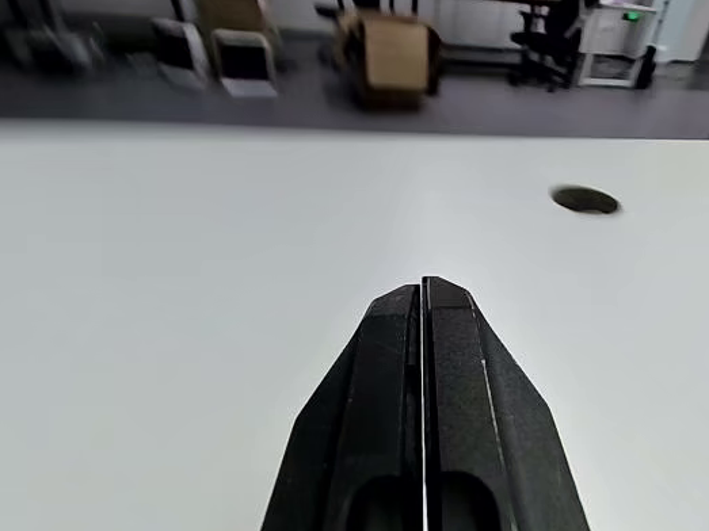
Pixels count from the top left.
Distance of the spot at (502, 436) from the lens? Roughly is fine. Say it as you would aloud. fifty-five millimetres
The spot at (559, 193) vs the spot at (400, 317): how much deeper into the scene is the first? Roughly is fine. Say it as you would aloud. two hundred ninety-two millimetres
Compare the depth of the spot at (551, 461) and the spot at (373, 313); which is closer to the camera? the spot at (551, 461)
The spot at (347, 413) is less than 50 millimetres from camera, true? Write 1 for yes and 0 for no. 0
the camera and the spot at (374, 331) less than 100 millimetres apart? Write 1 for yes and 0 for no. 1
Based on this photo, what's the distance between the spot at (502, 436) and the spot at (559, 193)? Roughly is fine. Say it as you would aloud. three hundred sixty-nine millimetres
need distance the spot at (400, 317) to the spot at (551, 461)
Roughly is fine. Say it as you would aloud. thirty-five millimetres
